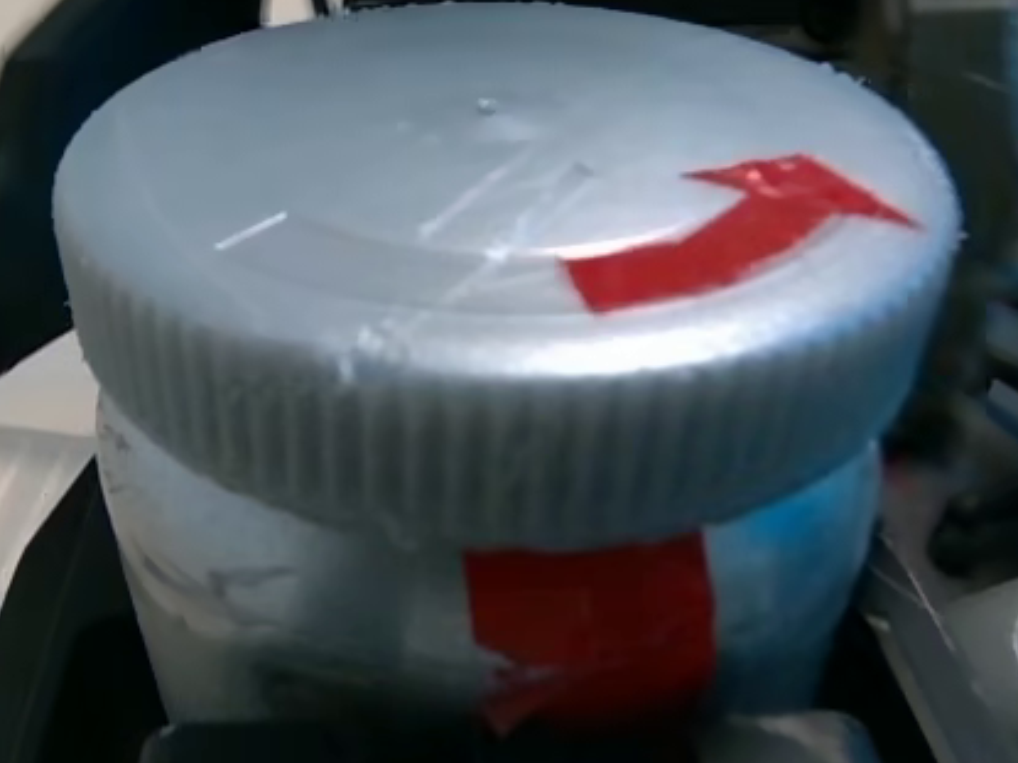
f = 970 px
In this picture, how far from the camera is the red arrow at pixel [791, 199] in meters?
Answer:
0.062
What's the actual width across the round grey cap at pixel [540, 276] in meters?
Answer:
0.055
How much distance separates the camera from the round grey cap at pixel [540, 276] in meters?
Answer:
0.056
